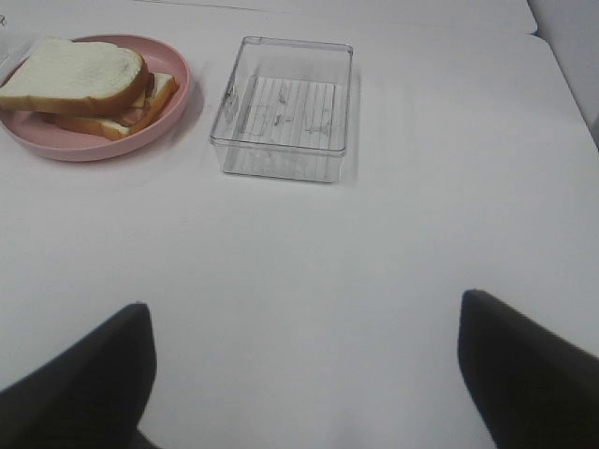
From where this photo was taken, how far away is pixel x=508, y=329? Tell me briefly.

It's about 0.096 m away.

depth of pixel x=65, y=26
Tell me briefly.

Close to 0.651 m.

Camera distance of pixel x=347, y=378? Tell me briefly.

Maybe 0.354 m.

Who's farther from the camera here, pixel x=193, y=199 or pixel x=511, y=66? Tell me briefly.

Pixel x=511, y=66 lies farther out.

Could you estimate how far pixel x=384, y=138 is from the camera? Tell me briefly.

The depth is 0.528 m.

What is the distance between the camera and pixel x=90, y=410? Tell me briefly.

Pixel x=90, y=410 sits about 0.087 m away.

